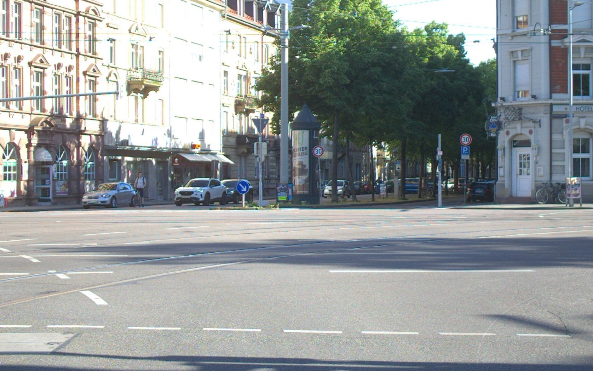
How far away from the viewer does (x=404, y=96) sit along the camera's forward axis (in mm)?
69425

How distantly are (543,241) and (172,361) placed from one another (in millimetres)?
15333

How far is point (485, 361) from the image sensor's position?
9498mm

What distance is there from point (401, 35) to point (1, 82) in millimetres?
22422

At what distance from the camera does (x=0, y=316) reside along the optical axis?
458 inches

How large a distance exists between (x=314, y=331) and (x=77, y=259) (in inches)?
337

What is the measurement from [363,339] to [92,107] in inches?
2540

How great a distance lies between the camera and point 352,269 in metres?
17.5

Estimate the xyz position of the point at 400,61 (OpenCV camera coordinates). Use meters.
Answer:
(6.11, -7.22, 71.22)

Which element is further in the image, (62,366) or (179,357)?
(179,357)

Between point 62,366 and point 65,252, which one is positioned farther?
point 65,252

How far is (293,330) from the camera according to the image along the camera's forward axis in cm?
1115

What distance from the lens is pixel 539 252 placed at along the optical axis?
813 inches

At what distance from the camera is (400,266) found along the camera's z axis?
1813 cm

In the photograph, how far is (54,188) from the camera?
6995 centimetres

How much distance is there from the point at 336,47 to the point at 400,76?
5.21m

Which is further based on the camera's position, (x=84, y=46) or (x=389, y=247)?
(x=84, y=46)

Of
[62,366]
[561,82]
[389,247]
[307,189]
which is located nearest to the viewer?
[62,366]

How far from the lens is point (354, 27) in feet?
231

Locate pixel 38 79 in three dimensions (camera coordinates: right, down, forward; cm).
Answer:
(-1438, -585, 6740)

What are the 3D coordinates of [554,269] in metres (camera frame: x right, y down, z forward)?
(3.77, 1.22, 17.73)

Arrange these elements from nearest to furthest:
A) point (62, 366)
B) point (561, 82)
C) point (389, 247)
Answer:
point (62, 366) < point (389, 247) < point (561, 82)

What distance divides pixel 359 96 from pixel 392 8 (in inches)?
215
